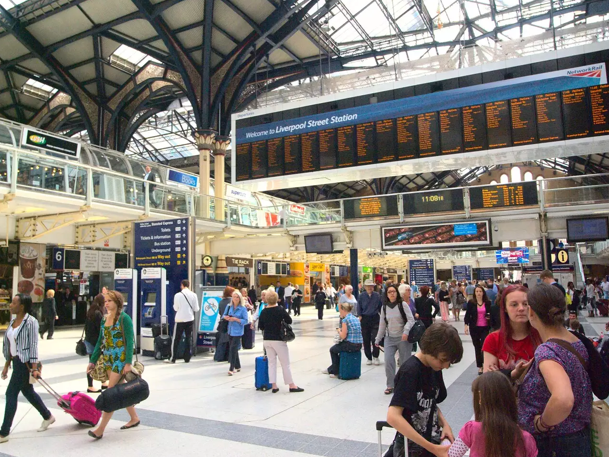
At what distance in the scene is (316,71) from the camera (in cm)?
2669

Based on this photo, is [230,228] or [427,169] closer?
[427,169]

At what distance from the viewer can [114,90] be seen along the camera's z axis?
27319 millimetres

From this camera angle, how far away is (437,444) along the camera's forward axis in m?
2.63

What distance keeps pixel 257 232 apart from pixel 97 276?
23.6 ft

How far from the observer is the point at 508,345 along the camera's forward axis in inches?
131

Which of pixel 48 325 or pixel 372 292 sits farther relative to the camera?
pixel 48 325

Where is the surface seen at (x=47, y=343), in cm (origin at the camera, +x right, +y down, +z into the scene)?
(-750, 334, 1403)

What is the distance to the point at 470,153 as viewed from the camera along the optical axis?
1266cm

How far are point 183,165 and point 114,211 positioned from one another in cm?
2799

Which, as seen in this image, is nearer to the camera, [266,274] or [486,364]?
[486,364]

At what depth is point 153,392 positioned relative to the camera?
764cm

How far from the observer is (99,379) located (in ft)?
18.0

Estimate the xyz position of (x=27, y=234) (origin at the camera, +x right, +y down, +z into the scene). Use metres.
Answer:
(-10.13, 0.21, 17.60)

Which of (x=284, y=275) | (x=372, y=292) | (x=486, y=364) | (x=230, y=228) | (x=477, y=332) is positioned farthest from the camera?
(x=284, y=275)

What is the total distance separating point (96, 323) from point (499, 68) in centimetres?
1144

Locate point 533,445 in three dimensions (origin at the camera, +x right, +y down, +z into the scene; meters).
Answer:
(1.05, 0.99, 2.27)

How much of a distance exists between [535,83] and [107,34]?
19446 mm

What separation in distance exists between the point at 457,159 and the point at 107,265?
589 inches

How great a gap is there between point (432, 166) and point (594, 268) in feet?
146

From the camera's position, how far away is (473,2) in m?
24.0

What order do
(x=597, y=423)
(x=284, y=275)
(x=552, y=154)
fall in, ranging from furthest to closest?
(x=284, y=275) → (x=552, y=154) → (x=597, y=423)

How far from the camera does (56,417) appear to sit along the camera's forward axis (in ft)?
19.8
